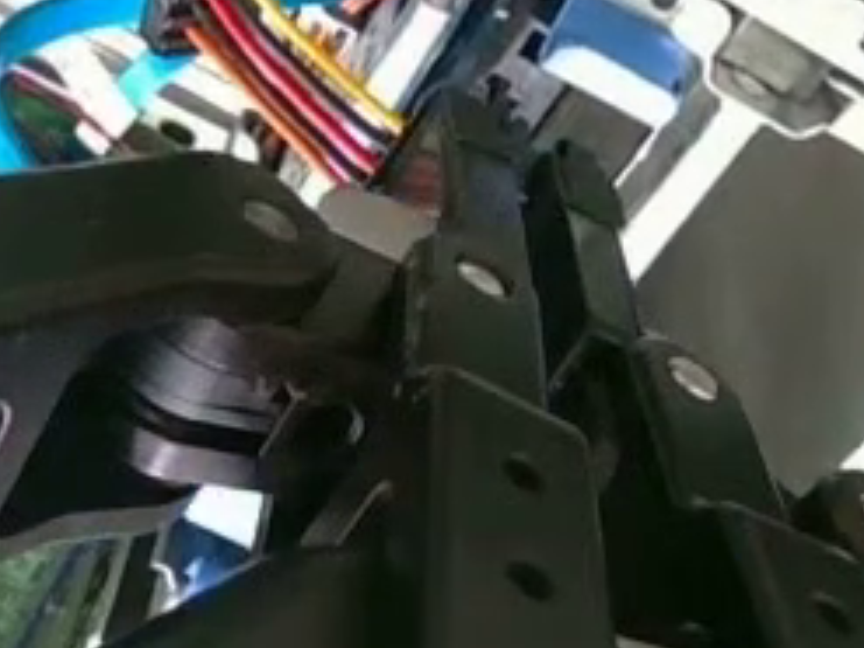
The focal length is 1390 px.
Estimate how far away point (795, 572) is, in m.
0.100
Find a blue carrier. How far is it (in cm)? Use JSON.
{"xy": [610, 43], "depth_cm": 16.2}
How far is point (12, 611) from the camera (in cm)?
42.8
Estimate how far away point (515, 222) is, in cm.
14.0
